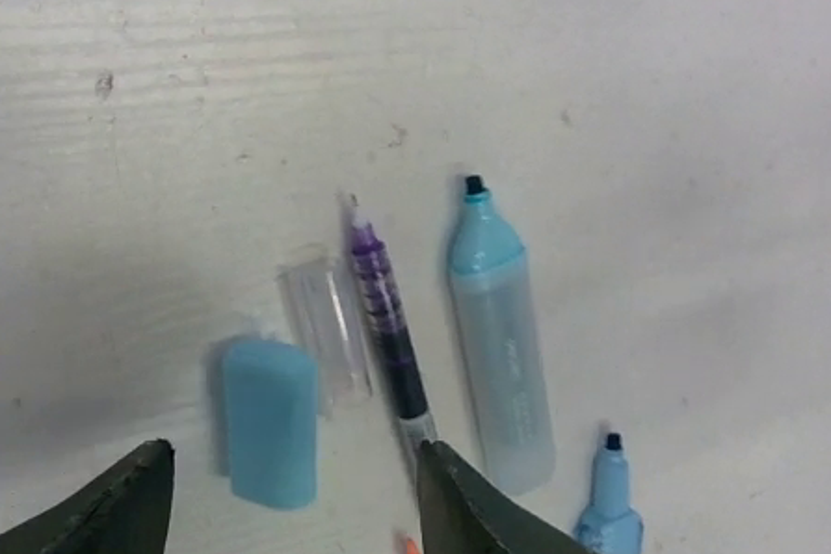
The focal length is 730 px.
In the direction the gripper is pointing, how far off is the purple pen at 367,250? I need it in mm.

The purple pen at 367,250: 58 millimeters.

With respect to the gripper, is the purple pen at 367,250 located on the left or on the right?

Easy: right.

